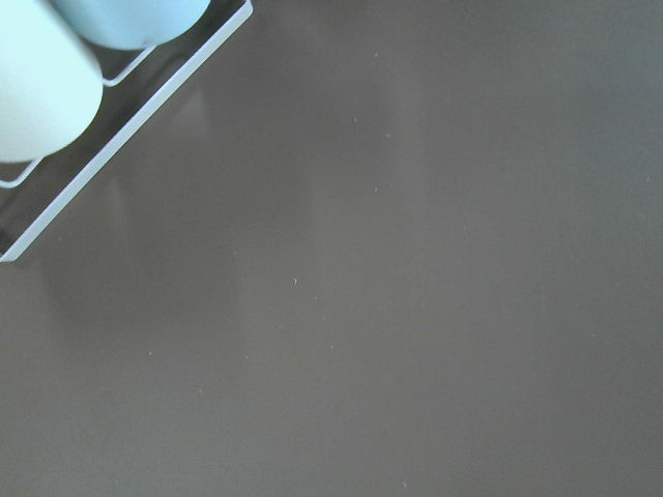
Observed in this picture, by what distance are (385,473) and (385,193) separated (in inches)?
6.99

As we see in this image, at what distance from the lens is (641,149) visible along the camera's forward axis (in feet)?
1.00

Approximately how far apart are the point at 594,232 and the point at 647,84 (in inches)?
3.97

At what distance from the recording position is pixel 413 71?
303 mm

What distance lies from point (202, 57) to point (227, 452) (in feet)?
0.81

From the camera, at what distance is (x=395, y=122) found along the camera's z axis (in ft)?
0.99

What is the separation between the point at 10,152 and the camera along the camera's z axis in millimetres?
205

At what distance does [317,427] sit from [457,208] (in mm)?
164

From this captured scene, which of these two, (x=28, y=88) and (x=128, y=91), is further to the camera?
(x=128, y=91)

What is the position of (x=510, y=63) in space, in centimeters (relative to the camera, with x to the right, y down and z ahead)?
(11.2, -11.9, 30.4)

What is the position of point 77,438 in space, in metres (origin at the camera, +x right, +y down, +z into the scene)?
(-0.159, 0.117, 0.301)

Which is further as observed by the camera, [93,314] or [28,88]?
[93,314]

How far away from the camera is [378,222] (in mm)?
303

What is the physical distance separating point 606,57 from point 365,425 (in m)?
0.28

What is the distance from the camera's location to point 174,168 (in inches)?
11.83

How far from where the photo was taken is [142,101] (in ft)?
0.98

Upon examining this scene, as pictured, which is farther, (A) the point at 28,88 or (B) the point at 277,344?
(B) the point at 277,344

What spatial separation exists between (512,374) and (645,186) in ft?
0.48

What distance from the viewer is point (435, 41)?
303 millimetres

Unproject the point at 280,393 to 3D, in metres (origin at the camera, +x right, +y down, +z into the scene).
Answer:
(-0.033, 0.090, 0.303)

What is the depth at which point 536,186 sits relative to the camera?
30.5 cm
